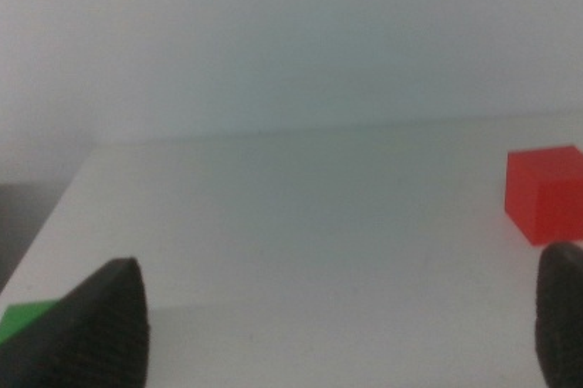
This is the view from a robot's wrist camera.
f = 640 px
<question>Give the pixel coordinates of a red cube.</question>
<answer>(556, 195)</answer>
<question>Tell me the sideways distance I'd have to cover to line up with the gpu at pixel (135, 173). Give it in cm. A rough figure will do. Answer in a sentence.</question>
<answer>I can't find the gpu in this picture.</answer>
